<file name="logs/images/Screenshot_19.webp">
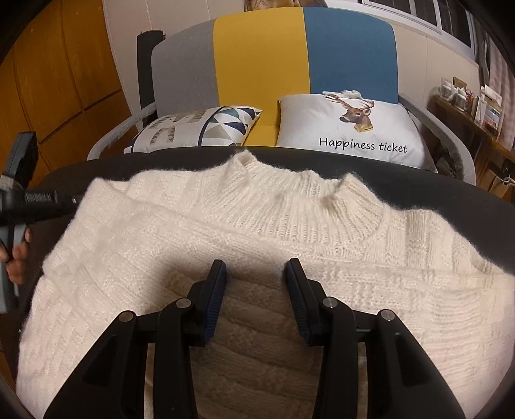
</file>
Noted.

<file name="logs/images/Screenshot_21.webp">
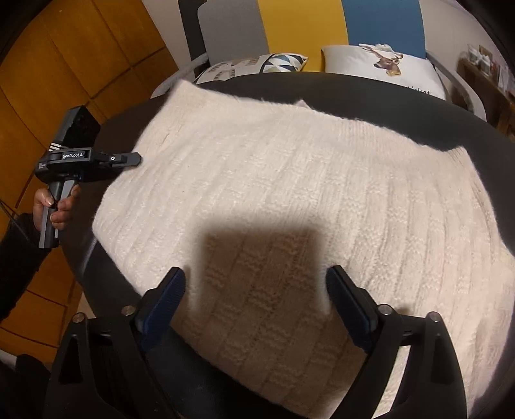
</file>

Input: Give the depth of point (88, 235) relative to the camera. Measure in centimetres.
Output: That's 26.5 cm.
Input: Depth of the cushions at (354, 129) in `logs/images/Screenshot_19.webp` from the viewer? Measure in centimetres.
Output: Maybe 46.0 cm.
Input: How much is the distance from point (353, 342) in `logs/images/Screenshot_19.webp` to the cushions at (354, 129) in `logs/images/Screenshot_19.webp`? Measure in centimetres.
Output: I'd say 55.3 cm.
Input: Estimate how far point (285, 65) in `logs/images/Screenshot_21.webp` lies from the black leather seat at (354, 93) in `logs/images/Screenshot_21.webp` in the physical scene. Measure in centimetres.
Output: Looks like 49.6 cm.
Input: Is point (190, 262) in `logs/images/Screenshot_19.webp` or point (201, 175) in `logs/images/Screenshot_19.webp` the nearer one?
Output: That would be point (190, 262) in `logs/images/Screenshot_19.webp`.
